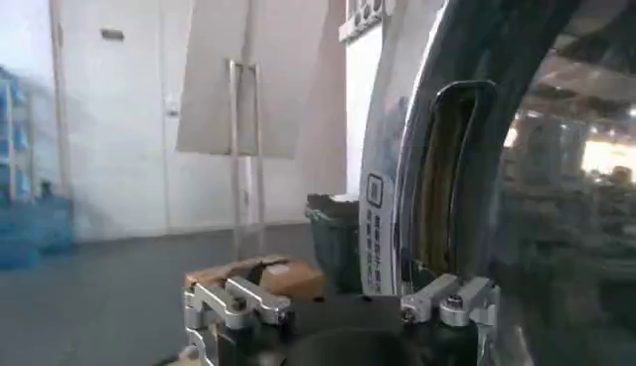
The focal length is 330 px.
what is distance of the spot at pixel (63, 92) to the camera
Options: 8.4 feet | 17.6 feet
8.4 feet
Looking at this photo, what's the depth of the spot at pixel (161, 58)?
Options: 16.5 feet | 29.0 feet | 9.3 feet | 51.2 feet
9.3 feet
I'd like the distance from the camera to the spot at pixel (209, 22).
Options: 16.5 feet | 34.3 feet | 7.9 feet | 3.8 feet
3.8 feet
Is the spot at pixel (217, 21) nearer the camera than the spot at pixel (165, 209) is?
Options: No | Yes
Yes
